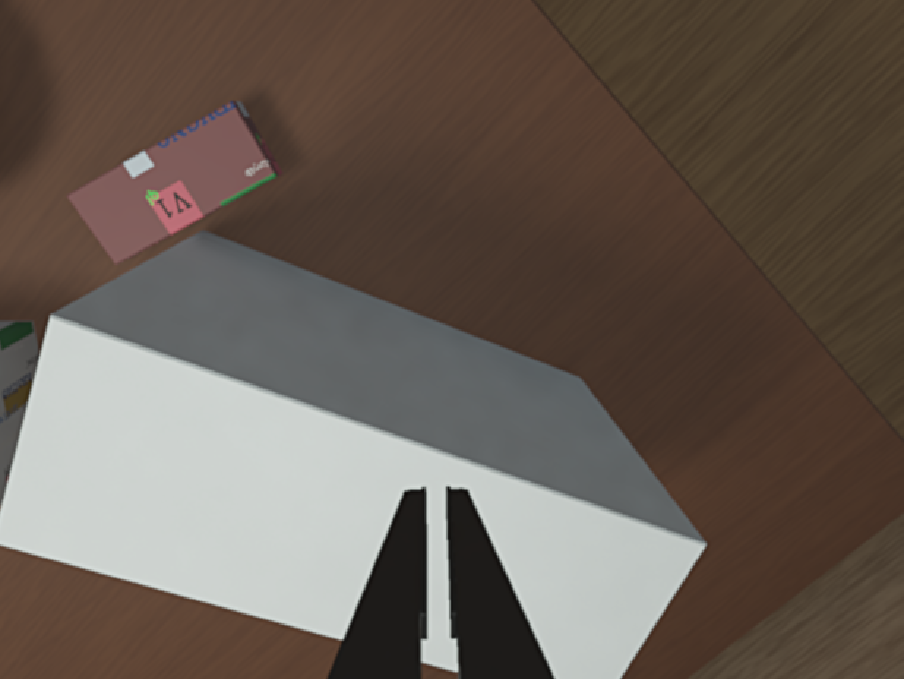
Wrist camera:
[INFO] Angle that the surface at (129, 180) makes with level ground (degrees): 0 degrees
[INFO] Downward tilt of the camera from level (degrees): 71 degrees
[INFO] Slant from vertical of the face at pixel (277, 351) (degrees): 0 degrees
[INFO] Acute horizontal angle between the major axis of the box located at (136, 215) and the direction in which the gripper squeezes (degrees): 26 degrees
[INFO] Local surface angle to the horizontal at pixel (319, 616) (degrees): 0 degrees
